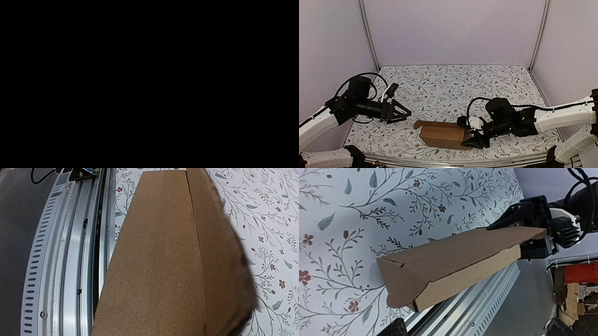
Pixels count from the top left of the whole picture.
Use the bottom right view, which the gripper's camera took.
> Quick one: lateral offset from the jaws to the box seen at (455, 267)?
1.9 cm to the left
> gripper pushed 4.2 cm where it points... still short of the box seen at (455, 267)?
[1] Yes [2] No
[1] Yes
